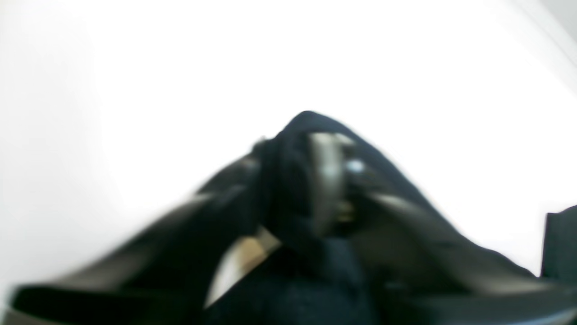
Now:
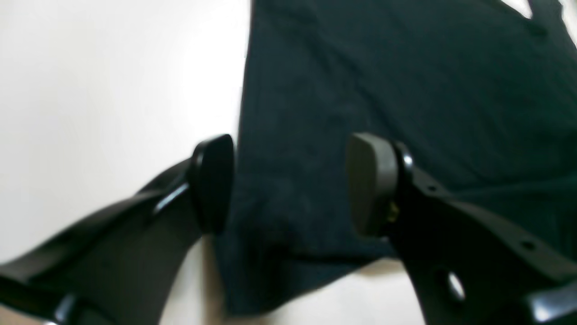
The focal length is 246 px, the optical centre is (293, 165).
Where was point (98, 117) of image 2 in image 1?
out of view
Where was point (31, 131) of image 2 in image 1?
out of view
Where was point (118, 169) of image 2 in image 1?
out of view
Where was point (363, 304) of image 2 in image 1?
out of view
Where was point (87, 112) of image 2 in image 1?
out of view
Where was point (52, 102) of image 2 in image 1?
out of view
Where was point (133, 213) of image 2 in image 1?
on the gripper
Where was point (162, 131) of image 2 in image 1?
out of view
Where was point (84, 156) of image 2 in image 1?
out of view
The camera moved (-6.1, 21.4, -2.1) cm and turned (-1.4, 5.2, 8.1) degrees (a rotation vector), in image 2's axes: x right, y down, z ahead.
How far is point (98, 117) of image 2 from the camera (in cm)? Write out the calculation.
Match in image 1: out of view, so can't triangulate
Depth ~ 15.3 cm
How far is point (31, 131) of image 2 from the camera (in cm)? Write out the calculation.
Match in image 1: out of view, so can't triangulate
Depth ~ 14.1 cm
